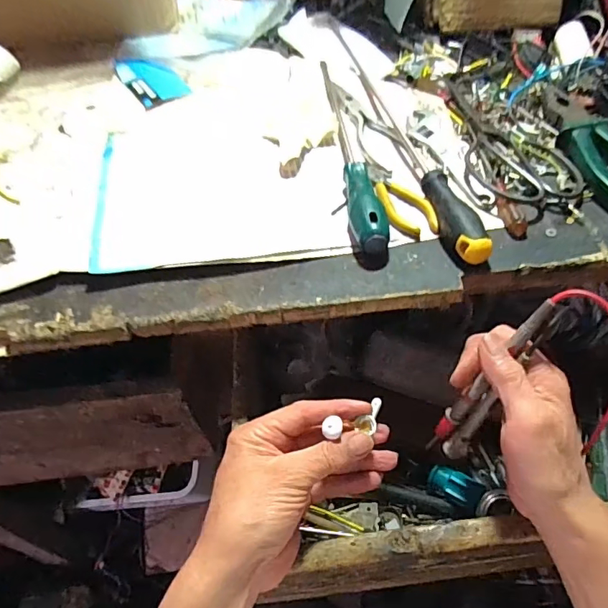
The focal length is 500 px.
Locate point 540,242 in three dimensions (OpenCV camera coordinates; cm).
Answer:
(19.5, -5.0, 39.5)

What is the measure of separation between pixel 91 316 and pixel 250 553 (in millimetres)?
202

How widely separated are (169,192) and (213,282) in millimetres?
112

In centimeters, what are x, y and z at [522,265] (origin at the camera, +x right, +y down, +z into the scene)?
(17.3, -3.0, 37.8)

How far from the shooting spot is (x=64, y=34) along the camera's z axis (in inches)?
23.35

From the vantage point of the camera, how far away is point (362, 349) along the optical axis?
49.4cm

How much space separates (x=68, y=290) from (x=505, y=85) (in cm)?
46.3

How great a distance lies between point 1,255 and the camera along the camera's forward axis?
1.381ft

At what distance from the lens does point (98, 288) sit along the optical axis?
0.394m

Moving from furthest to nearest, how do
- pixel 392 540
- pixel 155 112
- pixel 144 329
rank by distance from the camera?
pixel 155 112 > pixel 144 329 > pixel 392 540

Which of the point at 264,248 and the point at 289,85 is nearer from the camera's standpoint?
the point at 264,248

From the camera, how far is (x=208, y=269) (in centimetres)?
39.8

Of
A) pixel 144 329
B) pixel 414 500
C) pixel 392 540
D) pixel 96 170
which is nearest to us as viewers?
pixel 392 540

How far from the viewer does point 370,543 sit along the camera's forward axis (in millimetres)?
328

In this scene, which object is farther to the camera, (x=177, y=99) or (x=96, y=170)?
(x=177, y=99)

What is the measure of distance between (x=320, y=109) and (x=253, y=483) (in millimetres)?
373

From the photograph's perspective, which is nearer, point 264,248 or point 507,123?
point 264,248

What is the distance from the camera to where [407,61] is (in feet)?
1.912

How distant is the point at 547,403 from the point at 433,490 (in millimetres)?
186

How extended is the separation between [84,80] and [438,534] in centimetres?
57.9

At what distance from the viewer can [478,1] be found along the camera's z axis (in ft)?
1.814

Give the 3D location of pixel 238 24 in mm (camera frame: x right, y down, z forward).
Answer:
(-72, -324, 636)

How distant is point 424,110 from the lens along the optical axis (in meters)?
0.509
